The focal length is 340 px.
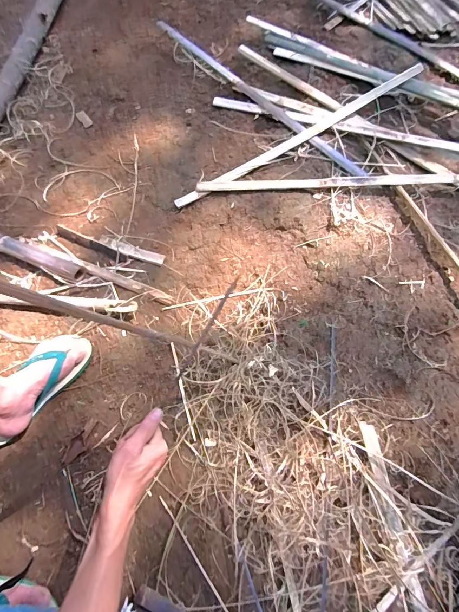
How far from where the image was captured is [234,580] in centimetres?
64.0

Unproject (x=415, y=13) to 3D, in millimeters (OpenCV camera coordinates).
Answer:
(680, -1067, 1256)

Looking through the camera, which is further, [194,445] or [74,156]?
[74,156]

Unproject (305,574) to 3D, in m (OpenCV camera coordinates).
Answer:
(0.144, 0.508, 0.650)

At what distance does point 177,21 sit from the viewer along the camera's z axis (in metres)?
1.25

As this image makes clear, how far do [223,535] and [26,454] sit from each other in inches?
16.97

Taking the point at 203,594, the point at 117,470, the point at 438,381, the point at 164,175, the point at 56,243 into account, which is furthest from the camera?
the point at 164,175

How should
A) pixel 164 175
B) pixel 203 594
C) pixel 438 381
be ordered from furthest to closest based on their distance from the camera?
1. pixel 164 175
2. pixel 438 381
3. pixel 203 594

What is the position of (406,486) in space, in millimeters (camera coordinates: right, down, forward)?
(364, 372, 707)

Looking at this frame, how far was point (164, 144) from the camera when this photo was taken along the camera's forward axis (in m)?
1.03

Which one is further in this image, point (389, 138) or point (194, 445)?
point (389, 138)

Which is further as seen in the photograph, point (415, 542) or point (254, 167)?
point (254, 167)

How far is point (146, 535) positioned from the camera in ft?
2.20

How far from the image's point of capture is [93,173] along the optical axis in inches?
39.19

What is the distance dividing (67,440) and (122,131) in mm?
885

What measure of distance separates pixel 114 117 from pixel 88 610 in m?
1.18

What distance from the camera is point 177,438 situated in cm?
73.5

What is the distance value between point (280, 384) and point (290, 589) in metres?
0.38

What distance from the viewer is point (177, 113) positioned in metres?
1.08

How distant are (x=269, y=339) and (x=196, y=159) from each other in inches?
22.81

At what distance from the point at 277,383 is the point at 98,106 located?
101.7 cm

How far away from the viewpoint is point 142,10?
4.298 feet

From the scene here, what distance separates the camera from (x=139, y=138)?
103.8 centimetres
